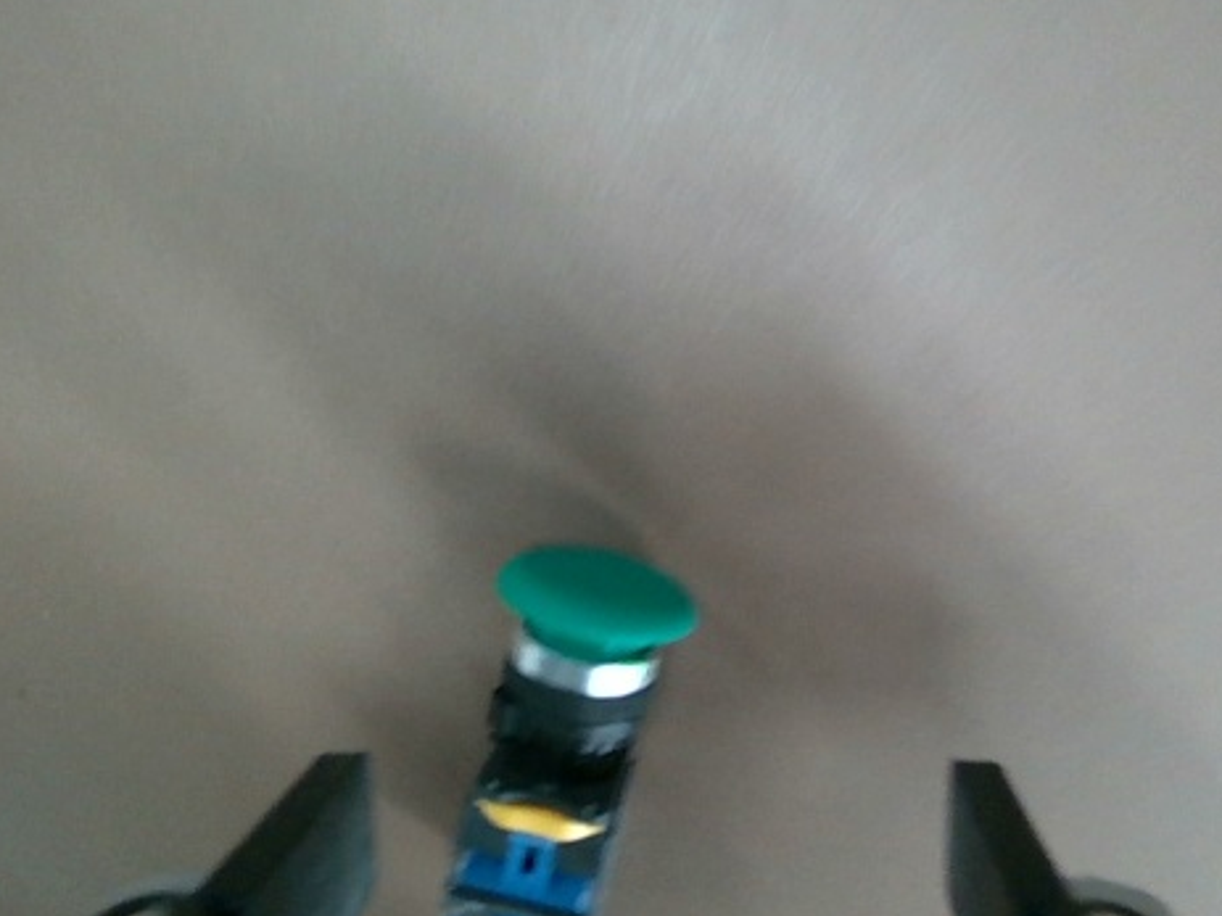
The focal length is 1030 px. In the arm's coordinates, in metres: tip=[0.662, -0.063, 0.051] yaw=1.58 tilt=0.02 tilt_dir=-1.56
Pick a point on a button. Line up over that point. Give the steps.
Button: pixel (595, 608)
Going straight down, the gripper lands at: (690, 662)
Gap right in the image ≈ -0.017 m
Gap up in the image ≈ 0.019 m
Image right, in the arm's axes = (cos(yaw), sin(yaw)) = (cos(1.58), sin(1.58)) = (-0.009, 1.000)
Image up, in the arm's axes = (-sin(yaw), cos(yaw)) = (-1.000, -0.009)
Move = gap right · image right + gap up · image up = -0.017 · (-0.009, 1.000) + 0.019 · (-1.000, -0.009) = (-0.019, -0.017) m
Target = tip + move = (0.662, -0.063) + (-0.019, -0.017) = (0.643, -0.080) m
Distance to move = √((-0.019)² + (-0.017)²) = 0.025 m
Lined up before moving (within 0.02 m)? 0.025 ≥ 0.02, so no
